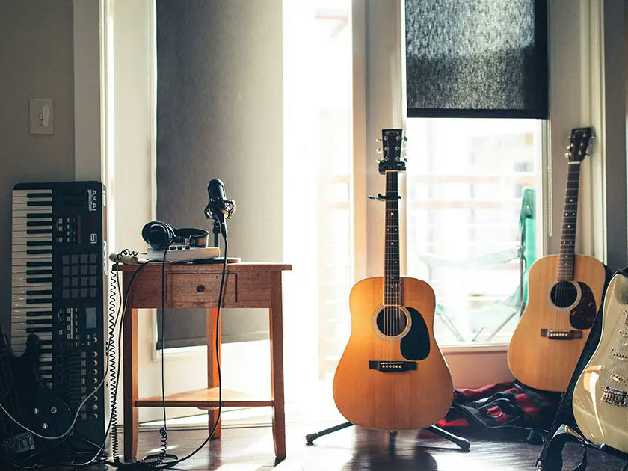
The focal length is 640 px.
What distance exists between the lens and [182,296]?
222 centimetres

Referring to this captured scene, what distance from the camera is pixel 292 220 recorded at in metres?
3.02

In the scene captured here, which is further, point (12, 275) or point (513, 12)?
point (513, 12)

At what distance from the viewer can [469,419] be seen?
2.61 meters

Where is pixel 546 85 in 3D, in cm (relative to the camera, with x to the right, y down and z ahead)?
(110, -71, 306)

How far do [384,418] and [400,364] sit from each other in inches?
7.9

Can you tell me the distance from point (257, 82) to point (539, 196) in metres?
1.44

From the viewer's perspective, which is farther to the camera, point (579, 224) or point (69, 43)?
point (579, 224)

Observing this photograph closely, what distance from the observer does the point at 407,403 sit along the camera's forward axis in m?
2.34

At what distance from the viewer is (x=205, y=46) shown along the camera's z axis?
2.90 m

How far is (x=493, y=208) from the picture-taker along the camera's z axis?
3104mm

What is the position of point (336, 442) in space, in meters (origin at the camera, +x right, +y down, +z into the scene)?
(0.09, 0.79, 2.46)

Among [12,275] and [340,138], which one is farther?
[340,138]

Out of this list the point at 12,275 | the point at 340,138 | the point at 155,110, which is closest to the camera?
the point at 12,275

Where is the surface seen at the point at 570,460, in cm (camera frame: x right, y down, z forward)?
(89, 78, 224)

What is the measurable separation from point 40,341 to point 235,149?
118cm

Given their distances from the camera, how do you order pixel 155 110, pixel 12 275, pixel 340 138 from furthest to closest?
pixel 340 138 → pixel 155 110 → pixel 12 275

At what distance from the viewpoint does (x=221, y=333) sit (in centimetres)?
288

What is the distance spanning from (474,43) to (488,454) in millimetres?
1833

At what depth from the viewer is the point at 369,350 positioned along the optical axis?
2.40 metres

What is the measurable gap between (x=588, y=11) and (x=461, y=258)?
4.11 feet

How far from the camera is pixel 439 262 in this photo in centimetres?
311

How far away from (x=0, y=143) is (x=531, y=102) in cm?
233
